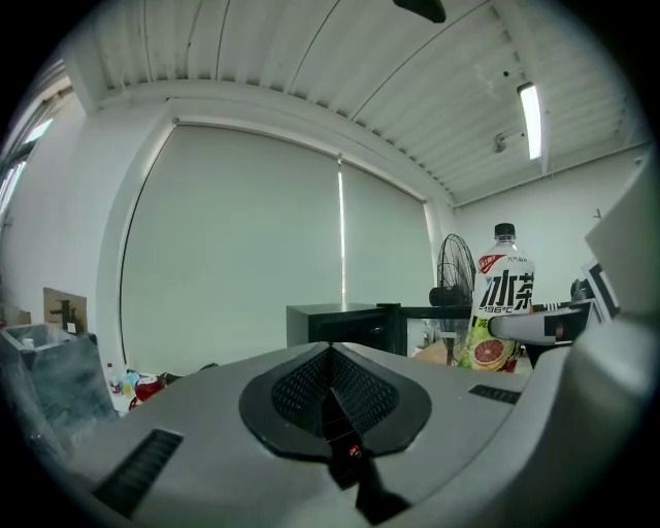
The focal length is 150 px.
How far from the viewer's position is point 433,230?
7.407 ft

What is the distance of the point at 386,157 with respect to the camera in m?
1.708

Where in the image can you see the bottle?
(498,310)

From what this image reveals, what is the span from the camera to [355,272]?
4.861 ft

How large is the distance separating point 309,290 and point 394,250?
1.161m

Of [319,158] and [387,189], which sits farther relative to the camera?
[387,189]

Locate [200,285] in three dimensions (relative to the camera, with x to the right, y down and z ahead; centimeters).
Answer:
(-88.9, 14.4, 88.9)

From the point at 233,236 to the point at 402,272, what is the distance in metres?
1.819

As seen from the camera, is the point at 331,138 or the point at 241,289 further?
the point at 331,138

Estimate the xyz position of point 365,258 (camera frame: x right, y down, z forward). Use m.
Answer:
(0.366, -0.061, 1.568)

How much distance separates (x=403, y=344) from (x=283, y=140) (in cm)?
193.5

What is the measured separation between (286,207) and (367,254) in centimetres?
91.6

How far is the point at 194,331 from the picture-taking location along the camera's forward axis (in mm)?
821

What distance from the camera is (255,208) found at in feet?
3.718

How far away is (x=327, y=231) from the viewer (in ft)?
4.615

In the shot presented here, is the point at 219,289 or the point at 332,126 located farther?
the point at 332,126

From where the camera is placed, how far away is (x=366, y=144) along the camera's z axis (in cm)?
155.9

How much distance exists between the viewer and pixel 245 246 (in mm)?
1069
